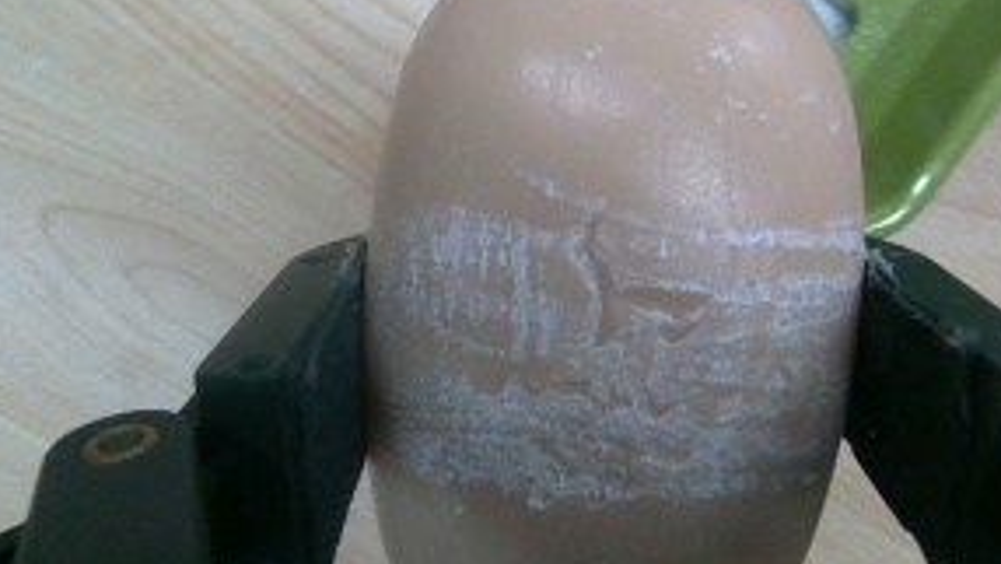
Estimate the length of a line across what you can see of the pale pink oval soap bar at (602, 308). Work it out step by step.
Physical size ≈ 5.2 cm
Opposite edges: (369, 308), (855, 308)
Size in pixels = 855 − 369 = 486 px
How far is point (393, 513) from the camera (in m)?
0.09
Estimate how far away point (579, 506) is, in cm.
7.9
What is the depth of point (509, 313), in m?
0.07
